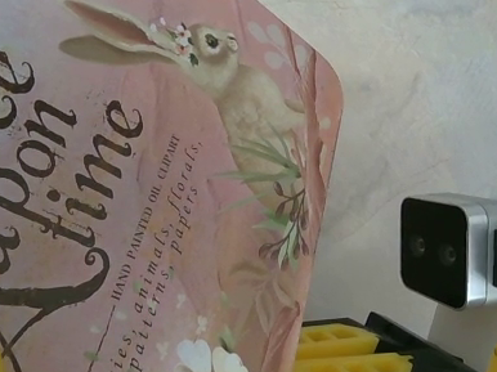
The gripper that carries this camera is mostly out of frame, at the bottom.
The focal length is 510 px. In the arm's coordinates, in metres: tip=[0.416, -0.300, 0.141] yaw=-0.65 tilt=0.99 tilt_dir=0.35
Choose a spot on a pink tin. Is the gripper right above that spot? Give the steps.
Pink tin: at (94, 126)
Going straight down, the gripper lands at: (152, 366)
Offset right in the image ≈ -0.020 m
Offset up in the image ≈ 0.054 m
Image right, in the arm's axes = (cos(yaw), sin(yaw)) = (cos(-0.65), sin(-0.65)) = (0.796, -0.605)
Image up, in the arm's axes = (-sin(yaw), cos(yaw)) = (0.605, 0.796)
Move = offset right · image right + offset up · image up = -0.020 · (0.796, -0.605) + 0.054 · (0.605, 0.796) = (0.017, 0.055) m
Target = tip + move = (0.416, -0.300) + (0.017, 0.055) = (0.433, -0.245) m
Distance to move = √(0.017² + 0.055²) = 0.058 m
Lined up (within 0.02 m)? 0.058 ≥ 0.02, so no
